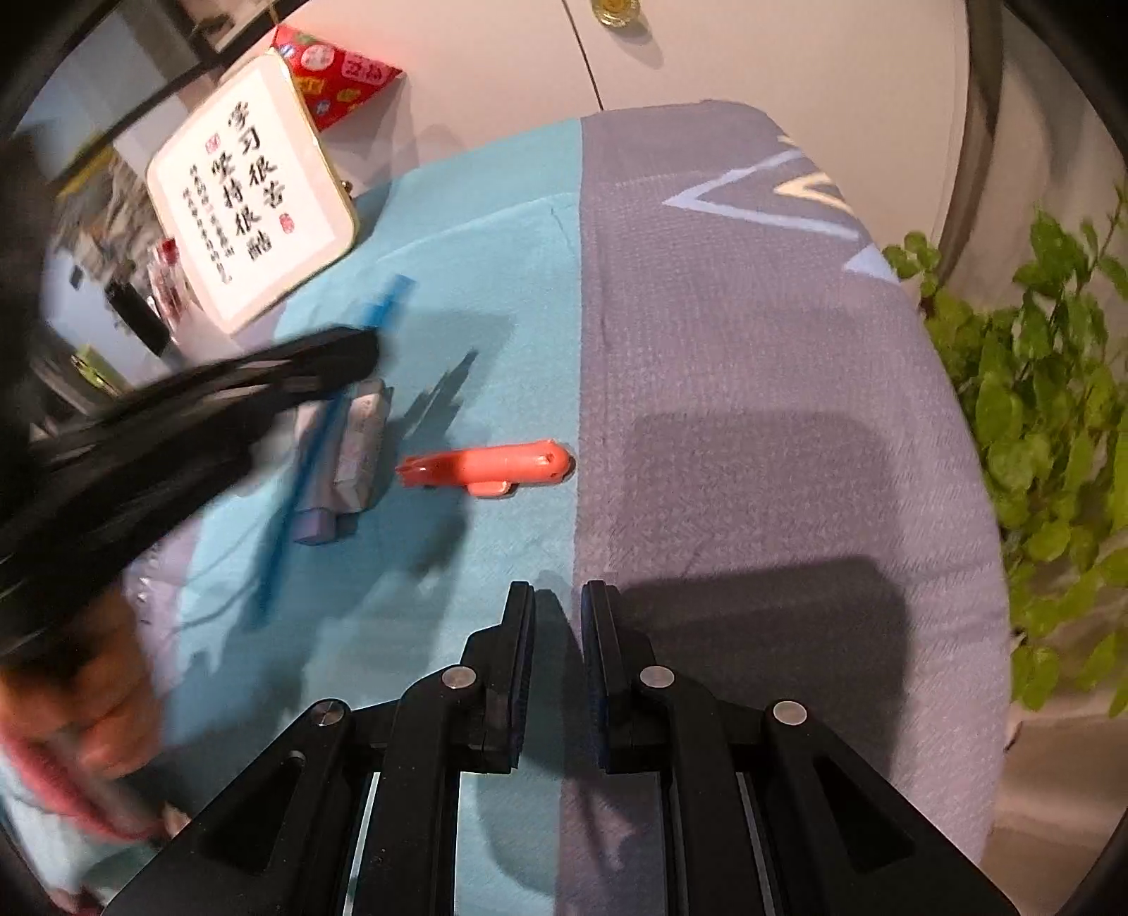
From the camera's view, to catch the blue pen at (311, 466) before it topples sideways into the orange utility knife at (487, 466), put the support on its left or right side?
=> right
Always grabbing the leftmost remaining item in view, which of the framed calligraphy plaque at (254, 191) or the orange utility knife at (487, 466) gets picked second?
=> the orange utility knife
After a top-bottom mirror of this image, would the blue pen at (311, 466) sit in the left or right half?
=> left
